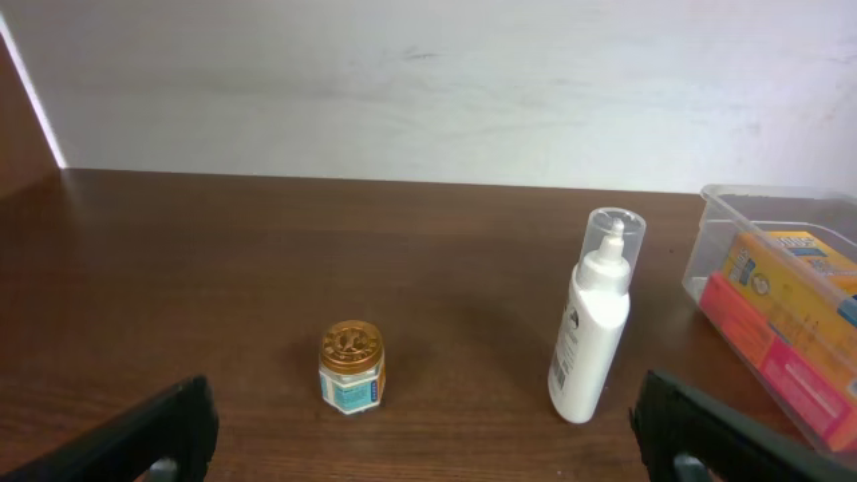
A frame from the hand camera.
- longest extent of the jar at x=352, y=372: 2.4 inches.
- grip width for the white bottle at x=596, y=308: 1.3 inches.
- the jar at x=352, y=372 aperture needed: 1.6 inches.
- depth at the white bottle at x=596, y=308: 9.4 inches.
